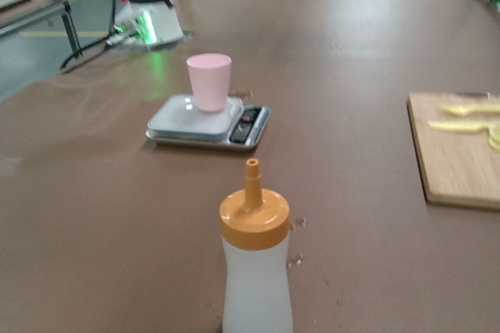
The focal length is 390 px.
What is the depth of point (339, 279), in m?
0.44
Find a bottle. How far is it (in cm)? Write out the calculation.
Pixel: (256, 214)
Edge pixels: (227, 259), (286, 258)
Apparent span = sqrt((286 - 227)**2 + (259 - 258)**2) = 59 px
True span ~ 4.7 cm
Distance = focal length * true span / apparent span = 390 * 4.7 / 59 = 31.1 cm
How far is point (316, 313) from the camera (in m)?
0.41
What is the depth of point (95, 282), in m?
0.45
